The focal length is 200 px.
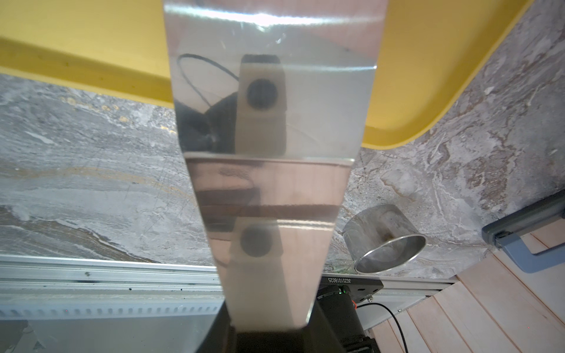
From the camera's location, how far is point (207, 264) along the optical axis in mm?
222

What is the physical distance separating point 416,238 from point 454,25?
0.175m

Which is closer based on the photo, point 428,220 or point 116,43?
point 116,43

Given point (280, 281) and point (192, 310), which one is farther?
point (192, 310)

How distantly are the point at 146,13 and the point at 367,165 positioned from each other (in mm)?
172

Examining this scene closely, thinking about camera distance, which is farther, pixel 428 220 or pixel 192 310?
pixel 192 310

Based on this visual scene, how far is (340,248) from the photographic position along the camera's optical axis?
25.4 cm

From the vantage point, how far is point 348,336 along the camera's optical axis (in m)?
0.255

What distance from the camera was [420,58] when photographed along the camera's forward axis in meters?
0.120

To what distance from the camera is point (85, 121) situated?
0.111m

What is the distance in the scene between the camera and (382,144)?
0.148 meters

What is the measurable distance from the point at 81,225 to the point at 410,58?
0.260 metres

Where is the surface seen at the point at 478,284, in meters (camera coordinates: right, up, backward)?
(0.428, -0.212, -0.406)

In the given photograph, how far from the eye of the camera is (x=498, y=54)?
0.129m

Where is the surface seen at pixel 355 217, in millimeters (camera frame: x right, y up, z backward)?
(91, -44, -214)

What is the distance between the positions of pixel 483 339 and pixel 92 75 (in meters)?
0.674

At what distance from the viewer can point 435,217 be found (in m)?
0.248
